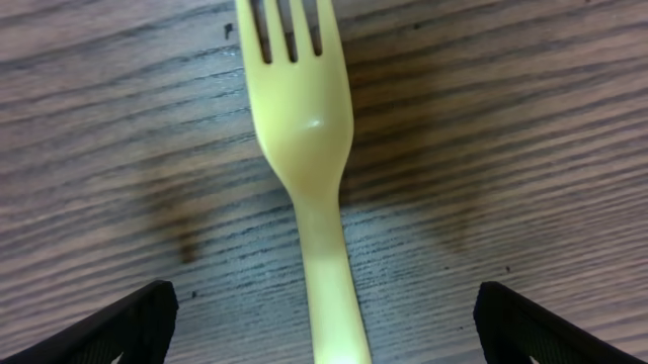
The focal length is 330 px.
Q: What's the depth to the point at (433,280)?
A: Roughly 11 centimeters
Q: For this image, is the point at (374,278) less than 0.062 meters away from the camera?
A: No
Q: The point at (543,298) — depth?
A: Roughly 12 centimeters
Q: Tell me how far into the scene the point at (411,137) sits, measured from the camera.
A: Roughly 9 centimeters
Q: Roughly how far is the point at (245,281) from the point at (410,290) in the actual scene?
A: Roughly 6 centimeters
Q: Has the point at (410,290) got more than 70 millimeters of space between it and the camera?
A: Yes
